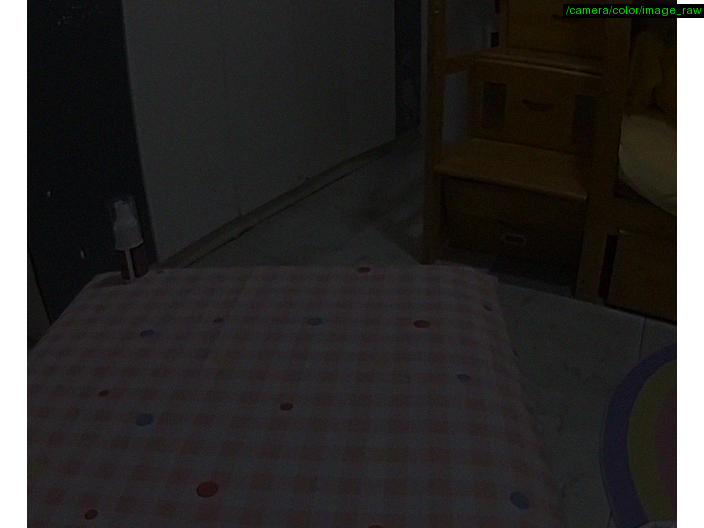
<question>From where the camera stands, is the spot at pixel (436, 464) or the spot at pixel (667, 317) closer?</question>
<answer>spot at pixel (436, 464)</answer>
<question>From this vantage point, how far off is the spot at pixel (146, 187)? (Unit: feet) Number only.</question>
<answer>5.0</answer>
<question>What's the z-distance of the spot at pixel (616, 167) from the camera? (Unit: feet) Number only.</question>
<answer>4.3</answer>
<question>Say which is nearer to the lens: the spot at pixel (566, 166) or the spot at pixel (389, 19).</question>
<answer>spot at pixel (566, 166)</answer>
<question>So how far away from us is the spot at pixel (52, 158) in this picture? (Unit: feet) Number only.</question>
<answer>4.0</answer>
